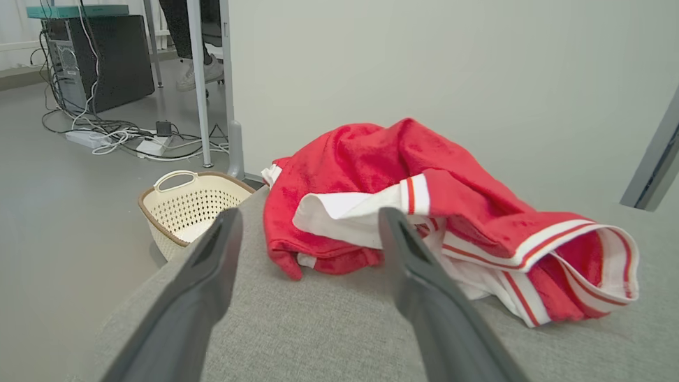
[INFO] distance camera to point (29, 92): 192.6 centimeters
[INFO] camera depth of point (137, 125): 155.4 centimeters
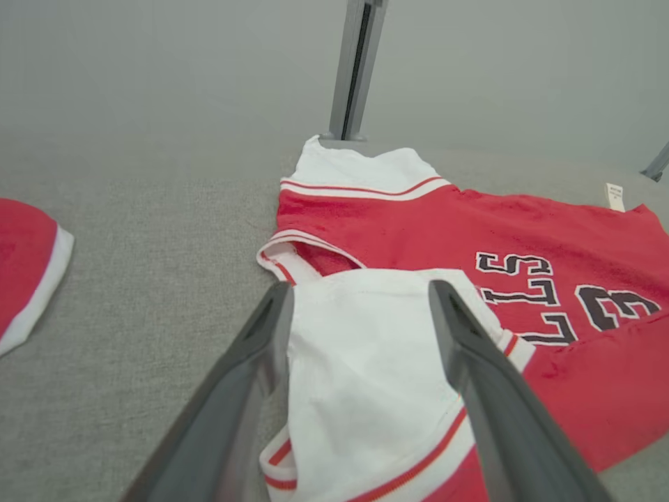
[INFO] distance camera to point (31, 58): 53.2 centimeters
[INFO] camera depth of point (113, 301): 18.2 centimeters
